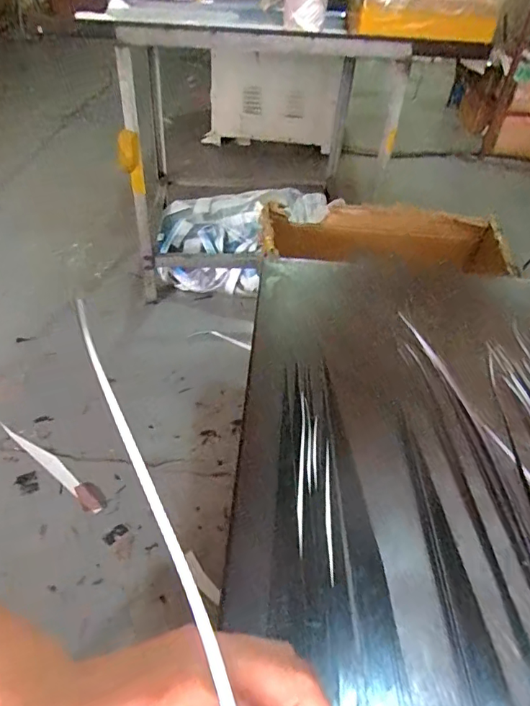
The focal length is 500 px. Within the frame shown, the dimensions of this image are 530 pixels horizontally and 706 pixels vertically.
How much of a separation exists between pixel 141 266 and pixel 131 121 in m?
0.506

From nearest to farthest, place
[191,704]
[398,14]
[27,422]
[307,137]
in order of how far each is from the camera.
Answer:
[191,704] → [398,14] → [27,422] → [307,137]

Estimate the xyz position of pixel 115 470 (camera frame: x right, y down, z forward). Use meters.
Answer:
(-0.391, 0.306, 1.303)

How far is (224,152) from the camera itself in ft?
8.300

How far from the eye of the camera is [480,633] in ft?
0.877

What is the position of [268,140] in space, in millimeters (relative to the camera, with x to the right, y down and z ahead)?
(18, -1054, 2455)

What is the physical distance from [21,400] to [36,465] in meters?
0.260

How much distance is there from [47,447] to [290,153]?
193.1cm

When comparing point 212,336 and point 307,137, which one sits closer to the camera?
point 212,336

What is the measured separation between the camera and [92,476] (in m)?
1.302

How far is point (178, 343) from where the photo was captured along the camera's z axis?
5.198 feet

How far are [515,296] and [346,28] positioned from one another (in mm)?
946

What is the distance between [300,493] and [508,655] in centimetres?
13.6

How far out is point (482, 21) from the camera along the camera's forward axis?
3.996 ft

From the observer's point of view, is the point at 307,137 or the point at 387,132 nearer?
the point at 387,132

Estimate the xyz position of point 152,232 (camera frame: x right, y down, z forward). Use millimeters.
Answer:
(-434, -463, 1904)

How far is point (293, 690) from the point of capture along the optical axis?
206 millimetres

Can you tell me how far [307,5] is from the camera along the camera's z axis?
1127mm

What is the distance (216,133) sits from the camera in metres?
2.408

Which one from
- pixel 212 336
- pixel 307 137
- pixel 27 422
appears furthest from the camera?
pixel 307 137

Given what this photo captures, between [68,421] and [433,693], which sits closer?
[433,693]

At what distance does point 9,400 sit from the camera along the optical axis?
1.432 meters

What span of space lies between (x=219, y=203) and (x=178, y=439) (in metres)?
0.829
